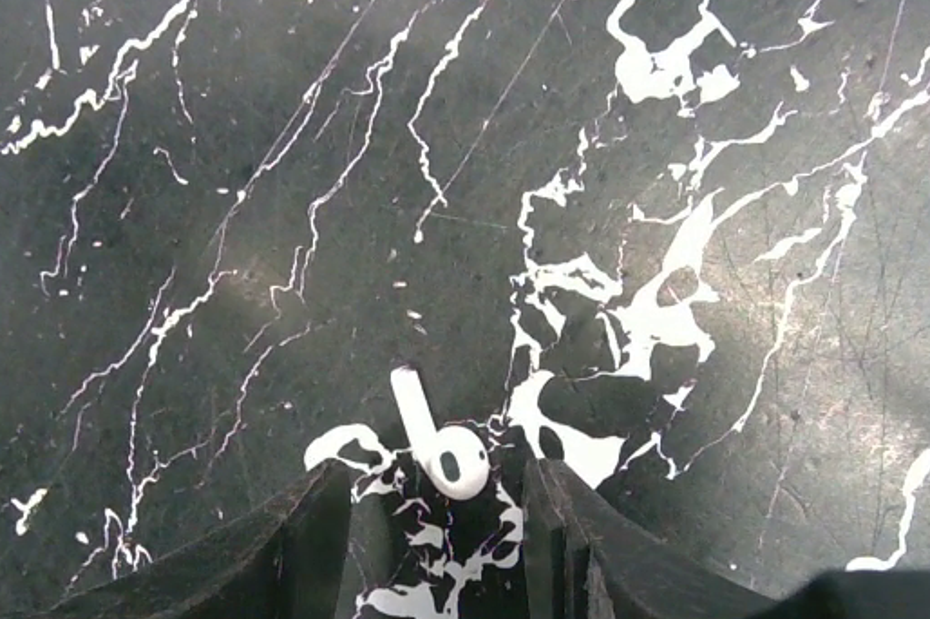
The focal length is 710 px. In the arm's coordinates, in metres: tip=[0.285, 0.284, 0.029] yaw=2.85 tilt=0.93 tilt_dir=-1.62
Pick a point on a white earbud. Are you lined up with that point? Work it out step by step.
White earbud: pixel (449, 453)
Going straight down, the gripper lands at: (450, 468)
Error right in the picture ≈ 0.000 m
Error up in the picture ≈ 0.004 m
Picture right, in the arm's axes = (cos(yaw), sin(yaw)) = (cos(2.85), sin(2.85)) = (-0.958, 0.287)
Picture up, in the arm's axes = (-sin(yaw), cos(yaw)) = (-0.287, -0.958)
Move = error right × picture right + error up × picture up = 0.000 × (-0.958, 0.287) + 0.004 × (-0.287, -0.958) = (-0.001, -0.004) m
Target = tip + move = (0.285, 0.284) + (-0.001, -0.004) = (0.284, 0.280) m
Length of the move = √((-0.001)² + (-0.004)²) = 0.004 m
Lined up (within 0.02 m)? 0.004 < 0.02, so yes
